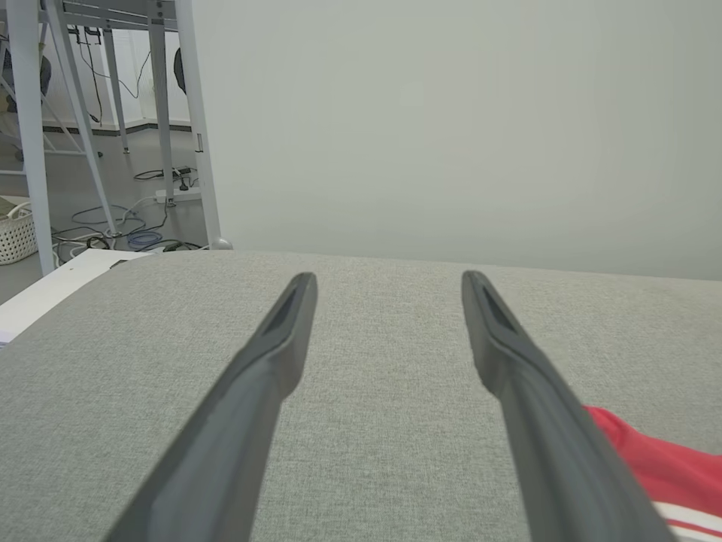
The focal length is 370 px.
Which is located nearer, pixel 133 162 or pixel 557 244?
pixel 557 244

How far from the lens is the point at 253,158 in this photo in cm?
69.0

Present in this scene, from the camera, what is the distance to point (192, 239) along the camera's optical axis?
4.535ft

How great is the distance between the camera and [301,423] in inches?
10.40

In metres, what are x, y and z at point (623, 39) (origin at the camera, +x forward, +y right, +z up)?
(0.514, 0.398, 0.351)

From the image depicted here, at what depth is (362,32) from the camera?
55.9cm

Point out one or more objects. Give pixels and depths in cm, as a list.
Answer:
- garment (721, 474): 20.9 cm

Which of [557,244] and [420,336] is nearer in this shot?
[420,336]

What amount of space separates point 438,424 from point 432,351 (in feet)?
0.25

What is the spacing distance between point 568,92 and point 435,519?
627 mm

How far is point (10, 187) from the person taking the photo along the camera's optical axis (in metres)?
1.73

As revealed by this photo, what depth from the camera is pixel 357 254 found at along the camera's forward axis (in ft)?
2.51

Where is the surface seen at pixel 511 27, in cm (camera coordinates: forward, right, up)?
(52.8, 22.9, 37.0)

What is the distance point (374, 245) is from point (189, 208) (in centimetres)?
119.9

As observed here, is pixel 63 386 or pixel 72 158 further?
pixel 72 158

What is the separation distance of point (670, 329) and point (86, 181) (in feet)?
7.61

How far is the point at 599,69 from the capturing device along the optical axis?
0.54 m

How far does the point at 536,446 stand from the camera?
0.204 feet
